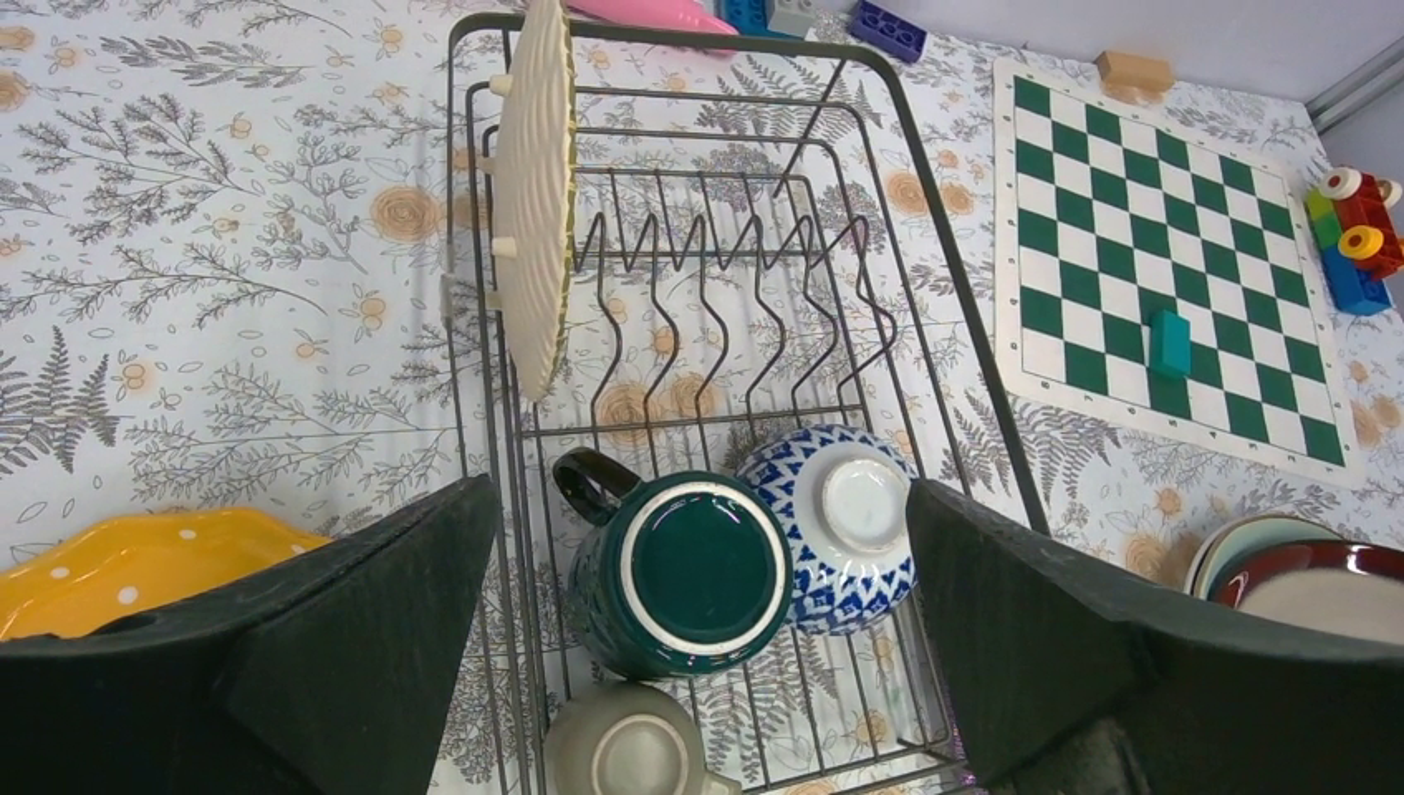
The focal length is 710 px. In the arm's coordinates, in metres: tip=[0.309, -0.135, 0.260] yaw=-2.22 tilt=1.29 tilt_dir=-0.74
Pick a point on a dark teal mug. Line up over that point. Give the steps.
Dark teal mug: at (696, 572)
Spot straight below the gripper: (594, 597)
Offset right in the picture ≈ 0.038 m
Offset up in the picture ≈ 0.009 m
Picture right, in the arm's axes = (cos(yaw), sin(yaw)) = (cos(-2.22), sin(-2.22)) = (-0.605, -0.797)
Picture up, in the arm's axes = (-sin(yaw), cos(yaw)) = (0.797, -0.605)
Move = offset right × picture right + offset up × picture up = 0.038 × (-0.605, -0.797) + 0.009 × (0.797, -0.605) = (-0.016, -0.036) m
New position = tip + move = (0.309, -0.135) + (-0.016, -0.036) = (0.293, -0.171) m
Distance to move = √((-0.016)² + (-0.036)²) = 0.039 m
Lined up before the move (within 0.02 m)? 0.039 ≥ 0.02, so no
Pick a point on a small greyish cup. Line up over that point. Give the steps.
Small greyish cup: at (626, 766)
Spot straight below the gripper: (594, 597)
Offset right in the picture ≈ 0.019 m
Offset up in the picture ≈ -0.063 m
Picture right, in the arm's axes = (cos(yaw), sin(yaw)) = (cos(-2.22), sin(-2.22)) = (-0.605, -0.797)
Picture up, in the arm's axes = (-sin(yaw), cos(yaw)) = (0.797, -0.605)
Move = offset right × picture right + offset up × picture up = 0.019 × (-0.605, -0.797) + (-0.063) × (0.797, -0.605) = (-0.062, 0.023) m
New position = tip + move = (0.309, -0.135) + (-0.062, 0.023) = (0.247, -0.112) m
Distance to move = √((-0.062)² + 0.023²) = 0.066 m
Lined up before the move (within 0.02 m)? 0.066 ≥ 0.02, so no
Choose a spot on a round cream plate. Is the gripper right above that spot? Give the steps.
Round cream plate: at (533, 183)
Spot straight below the gripper: (594, 597)
Offset right in the picture ≈ -0.041 m
Offset up in the picture ≈ 0.137 m
Picture right, in the arm's axes = (cos(yaw), sin(yaw)) = (cos(-2.22), sin(-2.22)) = (-0.605, -0.797)
Picture up, in the arm's axes = (-sin(yaw), cos(yaw)) = (0.797, -0.605)
Move = offset right × picture right + offset up × picture up = -0.041 × (-0.605, -0.797) + 0.137 × (0.797, -0.605) = (0.134, -0.050) m
New position = tip + move = (0.309, -0.135) + (0.134, -0.050) = (0.443, -0.185) m
Distance to move = √(0.134² + (-0.050)²) = 0.143 m
Lined up (within 0.02 m)? 0.143 ≥ 0.02, so no
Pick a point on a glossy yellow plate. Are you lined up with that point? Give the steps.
Glossy yellow plate: at (149, 555)
Spot straight below the gripper: (594, 597)
Offset right in the picture ≈ -0.194 m
Offset up in the picture ≈ 0.022 m
Picture right, in the arm's axes = (cos(yaw), sin(yaw)) = (cos(-2.22), sin(-2.22)) = (-0.605, -0.797)
Picture up, in the arm's axes = (-sin(yaw), cos(yaw)) = (0.797, -0.605)
Move = offset right × picture right + offset up × picture up = -0.194 × (-0.605, -0.797) + 0.022 × (0.797, -0.605) = (0.135, 0.141) m
New position = tip + move = (0.309, -0.135) + (0.135, 0.141) = (0.444, 0.006) m
Distance to move = √(0.135² + 0.141²) = 0.195 m
Lined up (within 0.02 m)? 0.195 ≥ 0.02, so no
